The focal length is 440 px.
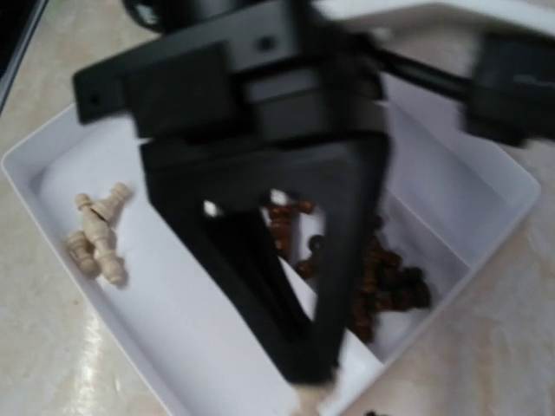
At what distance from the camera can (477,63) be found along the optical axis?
9.6cm

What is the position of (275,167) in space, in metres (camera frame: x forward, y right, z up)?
(0.107, 0.000, 0.010)

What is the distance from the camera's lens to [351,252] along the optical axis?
0.364ft

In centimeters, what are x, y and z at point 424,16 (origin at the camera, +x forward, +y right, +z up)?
(10.0, 3.7, 4.7)

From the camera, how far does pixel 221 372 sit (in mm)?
257

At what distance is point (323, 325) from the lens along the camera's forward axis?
123mm

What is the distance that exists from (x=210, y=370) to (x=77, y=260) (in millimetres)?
111

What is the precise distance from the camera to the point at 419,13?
0.098m

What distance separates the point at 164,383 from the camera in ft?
0.834

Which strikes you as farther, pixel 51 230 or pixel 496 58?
pixel 51 230

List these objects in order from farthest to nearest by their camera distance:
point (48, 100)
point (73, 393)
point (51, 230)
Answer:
point (48, 100) > point (51, 230) > point (73, 393)

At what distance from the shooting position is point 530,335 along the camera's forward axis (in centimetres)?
26.4

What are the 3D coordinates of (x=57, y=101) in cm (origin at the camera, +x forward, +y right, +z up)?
(34.1, -18.0, 8.9)

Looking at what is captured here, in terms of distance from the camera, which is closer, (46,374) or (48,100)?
(46,374)

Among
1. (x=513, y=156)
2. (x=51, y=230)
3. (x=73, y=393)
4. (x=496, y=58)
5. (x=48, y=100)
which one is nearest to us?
(x=496, y=58)

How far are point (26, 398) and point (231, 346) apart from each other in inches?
5.48

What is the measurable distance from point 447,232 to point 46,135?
0.957ft

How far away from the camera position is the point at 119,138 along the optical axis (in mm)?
322

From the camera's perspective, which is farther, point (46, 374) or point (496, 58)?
point (46, 374)

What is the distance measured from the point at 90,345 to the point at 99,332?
10mm

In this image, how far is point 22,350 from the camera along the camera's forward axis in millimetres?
262

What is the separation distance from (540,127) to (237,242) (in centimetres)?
9.0

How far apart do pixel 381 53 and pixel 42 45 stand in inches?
14.32
